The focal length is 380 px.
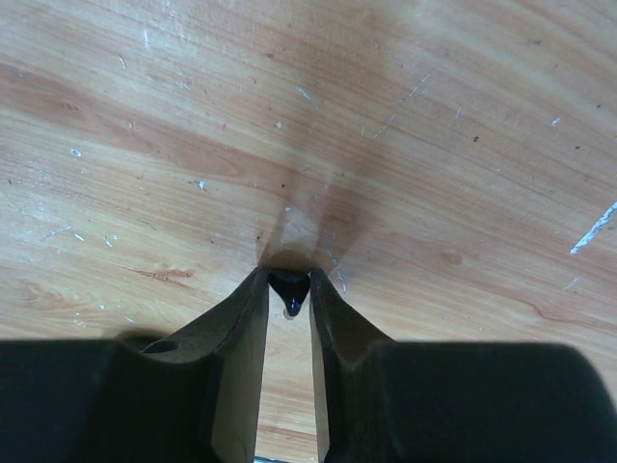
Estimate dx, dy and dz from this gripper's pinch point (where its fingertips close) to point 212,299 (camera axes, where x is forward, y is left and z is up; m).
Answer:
(0.015, 0.034, -0.011)

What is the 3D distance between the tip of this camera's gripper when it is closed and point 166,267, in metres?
0.050

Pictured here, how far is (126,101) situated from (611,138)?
13.6 cm

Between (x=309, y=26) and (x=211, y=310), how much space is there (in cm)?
7.6

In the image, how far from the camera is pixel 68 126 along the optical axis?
0.362 feet

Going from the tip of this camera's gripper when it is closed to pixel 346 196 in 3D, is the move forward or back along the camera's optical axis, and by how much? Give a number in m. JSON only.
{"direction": "back", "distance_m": 0.027}

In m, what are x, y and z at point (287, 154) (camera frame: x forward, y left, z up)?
(0.113, 0.005, 0.022)

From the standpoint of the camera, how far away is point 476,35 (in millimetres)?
88

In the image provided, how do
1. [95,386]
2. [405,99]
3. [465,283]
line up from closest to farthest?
[95,386] < [405,99] < [465,283]

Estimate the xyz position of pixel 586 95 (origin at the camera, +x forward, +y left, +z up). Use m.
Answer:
(0.096, -0.073, 0.035)

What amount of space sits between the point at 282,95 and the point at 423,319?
11.6 cm

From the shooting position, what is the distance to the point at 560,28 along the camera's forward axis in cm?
8.6

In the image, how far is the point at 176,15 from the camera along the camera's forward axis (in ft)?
0.291

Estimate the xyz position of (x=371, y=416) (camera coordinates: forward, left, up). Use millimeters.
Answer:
(37, -7, -19)

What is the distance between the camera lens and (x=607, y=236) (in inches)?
5.03

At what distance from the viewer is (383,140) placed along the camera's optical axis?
108mm

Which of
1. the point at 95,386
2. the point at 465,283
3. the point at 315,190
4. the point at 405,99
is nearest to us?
the point at 95,386

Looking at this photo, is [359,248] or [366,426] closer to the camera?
[366,426]

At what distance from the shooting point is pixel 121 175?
0.398 feet

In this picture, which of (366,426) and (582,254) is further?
(582,254)

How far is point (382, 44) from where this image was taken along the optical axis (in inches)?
3.57

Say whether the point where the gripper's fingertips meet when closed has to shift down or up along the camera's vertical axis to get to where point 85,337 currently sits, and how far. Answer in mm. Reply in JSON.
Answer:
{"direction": "down", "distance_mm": 37}

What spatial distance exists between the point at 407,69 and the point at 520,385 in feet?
0.272

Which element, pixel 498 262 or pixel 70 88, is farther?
pixel 498 262

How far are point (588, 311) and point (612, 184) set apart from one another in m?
0.068

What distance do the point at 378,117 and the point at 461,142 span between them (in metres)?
0.026

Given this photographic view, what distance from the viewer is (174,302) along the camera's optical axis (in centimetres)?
16.7
